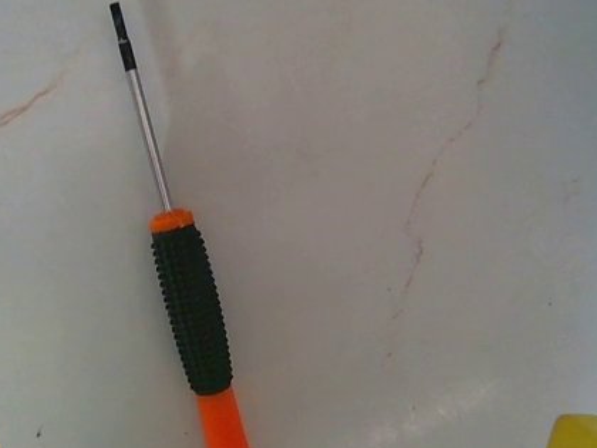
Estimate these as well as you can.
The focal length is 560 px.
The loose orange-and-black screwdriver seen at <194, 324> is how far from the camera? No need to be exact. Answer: around 14 centimetres
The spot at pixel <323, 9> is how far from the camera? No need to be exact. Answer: around 15 centimetres
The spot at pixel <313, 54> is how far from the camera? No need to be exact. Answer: around 15 centimetres
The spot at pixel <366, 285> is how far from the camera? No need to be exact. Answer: around 16 centimetres
